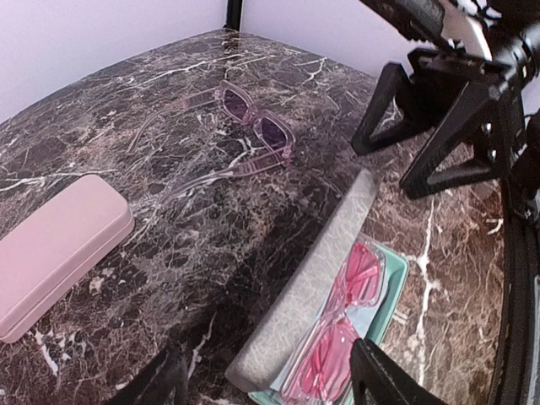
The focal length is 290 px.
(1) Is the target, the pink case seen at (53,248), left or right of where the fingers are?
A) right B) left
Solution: B
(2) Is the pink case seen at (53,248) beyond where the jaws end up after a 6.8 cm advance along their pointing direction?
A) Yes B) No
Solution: A
